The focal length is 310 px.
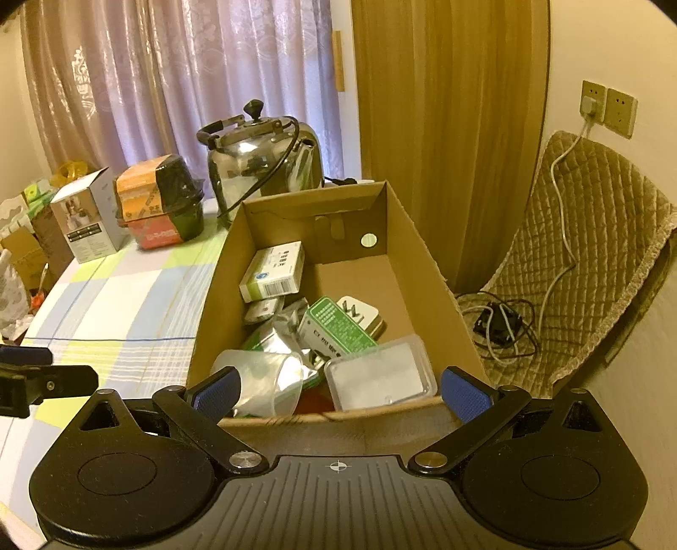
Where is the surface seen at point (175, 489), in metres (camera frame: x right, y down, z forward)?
(-0.029, 0.036, 0.044)

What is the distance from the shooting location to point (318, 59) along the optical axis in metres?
1.148

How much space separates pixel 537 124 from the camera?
0.627 meters

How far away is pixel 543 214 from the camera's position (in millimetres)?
632

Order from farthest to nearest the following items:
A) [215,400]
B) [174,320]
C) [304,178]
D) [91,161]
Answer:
[91,161], [304,178], [174,320], [215,400]

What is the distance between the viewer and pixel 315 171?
21.07 inches

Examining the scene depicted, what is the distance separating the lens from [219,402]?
4.10 inches

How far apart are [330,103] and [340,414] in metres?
1.480

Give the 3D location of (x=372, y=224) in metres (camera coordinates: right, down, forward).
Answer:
(0.052, -0.103, 0.470)

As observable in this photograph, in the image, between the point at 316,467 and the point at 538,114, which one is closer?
the point at 316,467

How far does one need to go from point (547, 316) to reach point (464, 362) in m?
0.560

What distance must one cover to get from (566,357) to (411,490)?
69.8cm

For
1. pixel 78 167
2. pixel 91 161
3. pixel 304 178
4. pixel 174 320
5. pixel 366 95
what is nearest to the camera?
pixel 174 320

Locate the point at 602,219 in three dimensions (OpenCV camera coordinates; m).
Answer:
(0.511, -0.142, 0.441)

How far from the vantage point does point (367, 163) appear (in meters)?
0.716

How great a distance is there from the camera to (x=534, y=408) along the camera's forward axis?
7.3 centimetres

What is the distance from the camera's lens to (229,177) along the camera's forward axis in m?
0.519

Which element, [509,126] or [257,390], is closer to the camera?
[257,390]

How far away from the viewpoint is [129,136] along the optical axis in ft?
4.083

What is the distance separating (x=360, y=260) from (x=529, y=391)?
1.712ft

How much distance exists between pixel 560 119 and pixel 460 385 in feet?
2.687

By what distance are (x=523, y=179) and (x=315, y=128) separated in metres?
1.021

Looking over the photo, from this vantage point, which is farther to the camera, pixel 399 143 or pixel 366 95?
pixel 399 143
